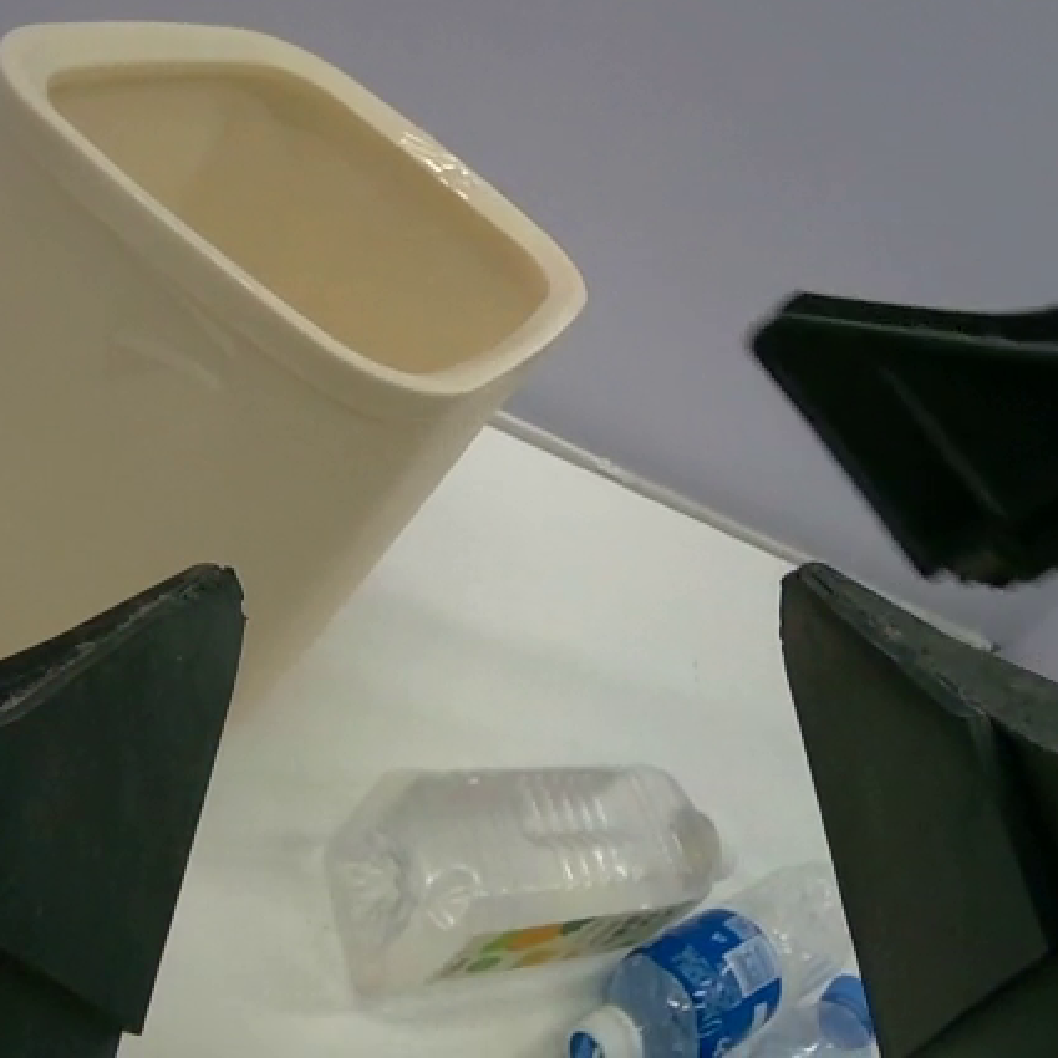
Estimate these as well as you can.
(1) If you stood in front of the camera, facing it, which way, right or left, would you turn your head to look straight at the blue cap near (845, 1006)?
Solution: Left.
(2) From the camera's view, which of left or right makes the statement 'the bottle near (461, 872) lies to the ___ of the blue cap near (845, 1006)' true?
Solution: Left.
